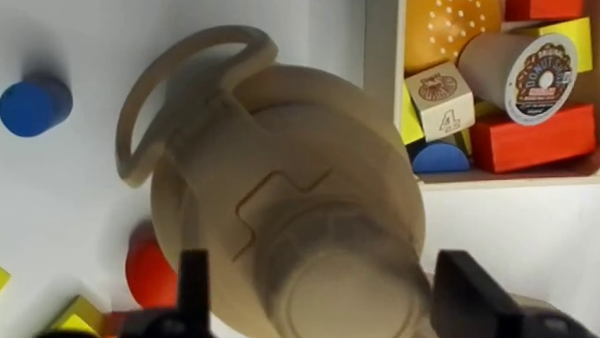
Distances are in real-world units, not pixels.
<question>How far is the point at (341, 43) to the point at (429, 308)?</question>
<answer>approximately 275 millimeters</answer>
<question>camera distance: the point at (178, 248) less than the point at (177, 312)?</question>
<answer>nope</answer>
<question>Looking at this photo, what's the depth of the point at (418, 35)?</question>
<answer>approximately 396 millimeters</answer>
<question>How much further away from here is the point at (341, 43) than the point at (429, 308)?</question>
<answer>approximately 252 millimeters</answer>
